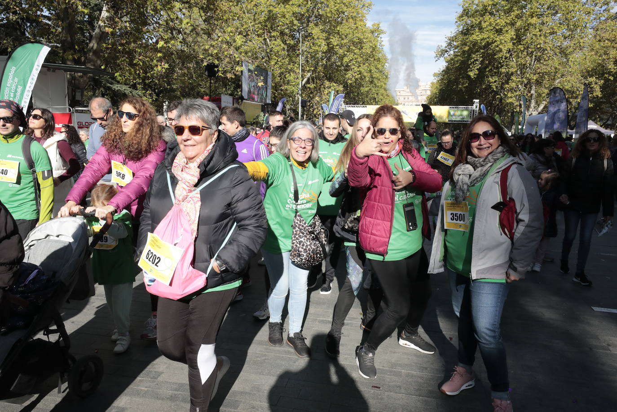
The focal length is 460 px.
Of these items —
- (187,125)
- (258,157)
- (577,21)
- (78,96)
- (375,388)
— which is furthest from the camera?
(577,21)

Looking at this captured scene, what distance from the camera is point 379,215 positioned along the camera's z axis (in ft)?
10.6

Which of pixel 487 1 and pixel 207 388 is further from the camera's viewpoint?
pixel 487 1

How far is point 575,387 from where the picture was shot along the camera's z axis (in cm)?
349

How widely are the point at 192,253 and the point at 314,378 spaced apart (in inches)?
64.0

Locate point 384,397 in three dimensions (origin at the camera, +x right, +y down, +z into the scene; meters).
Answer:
(0.54, 1.36, 3.27)

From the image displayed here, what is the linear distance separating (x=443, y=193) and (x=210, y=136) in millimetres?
1717

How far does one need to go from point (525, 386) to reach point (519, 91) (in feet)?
131

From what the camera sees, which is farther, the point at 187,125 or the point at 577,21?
the point at 577,21

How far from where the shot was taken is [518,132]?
90.3 feet

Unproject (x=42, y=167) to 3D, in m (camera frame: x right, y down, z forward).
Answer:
(-2.37, -0.34, 4.10)

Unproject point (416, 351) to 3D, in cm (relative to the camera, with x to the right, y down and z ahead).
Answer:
(95, 127, 401)

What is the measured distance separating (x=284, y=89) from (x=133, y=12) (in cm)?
2155

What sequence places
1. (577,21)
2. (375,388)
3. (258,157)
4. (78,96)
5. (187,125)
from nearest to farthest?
(187,125)
(375,388)
(258,157)
(78,96)
(577,21)

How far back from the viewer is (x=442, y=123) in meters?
41.0

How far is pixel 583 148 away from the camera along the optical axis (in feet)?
19.5

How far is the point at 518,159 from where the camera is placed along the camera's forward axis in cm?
295

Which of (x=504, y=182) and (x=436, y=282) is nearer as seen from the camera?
(x=504, y=182)

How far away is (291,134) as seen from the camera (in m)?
3.73

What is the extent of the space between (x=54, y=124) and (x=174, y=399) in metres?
3.81

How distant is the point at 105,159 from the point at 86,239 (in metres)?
0.94

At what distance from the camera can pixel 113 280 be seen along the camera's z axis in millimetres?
3750

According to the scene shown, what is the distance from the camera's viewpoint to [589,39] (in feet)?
111
